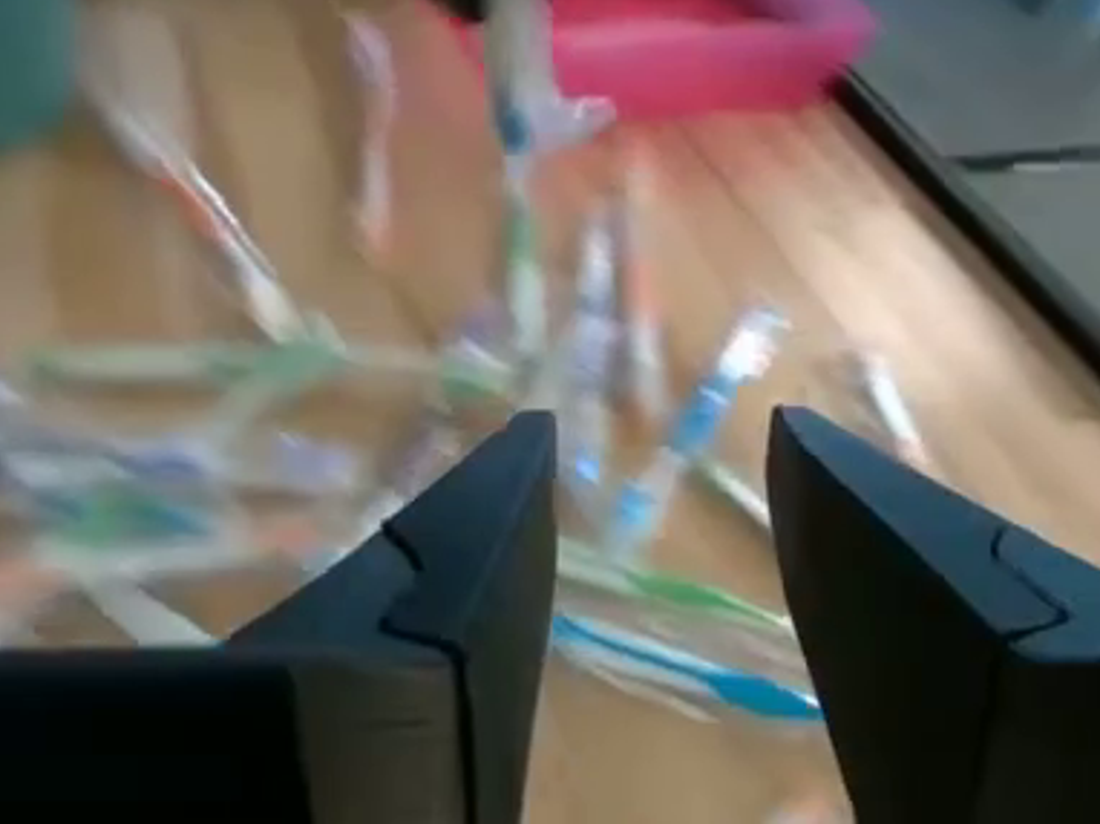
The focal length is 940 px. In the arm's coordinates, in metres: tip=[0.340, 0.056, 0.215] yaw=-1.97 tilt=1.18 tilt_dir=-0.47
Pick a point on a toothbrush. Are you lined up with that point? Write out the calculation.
Toothbrush: pixel (744, 361)
Where the gripper would land if lowered straight down: below the image
Offset right in the image ≈ 0.096 m
Offset up in the image ≈ 0.238 m
Image right, in the arm's axes = (cos(yaw), sin(yaw)) = (cos(-1.97), sin(-1.97)) = (-0.389, -0.921)
Image up, in the arm's axes = (-sin(yaw), cos(yaw)) = (0.921, -0.389)
Move = offset right × image right + offset up × image up = 0.096 × (-0.389, -0.921) + 0.238 × (0.921, -0.389) = (0.182, -0.181) m
Target = tip + move = (0.340, 0.056) + (0.182, -0.181) = (0.522, -0.125) m
Distance to move = √(0.182² + (-0.181)²) = 0.257 m
Lined up (within 0.02 m)? 0.257 ≥ 0.02, so no
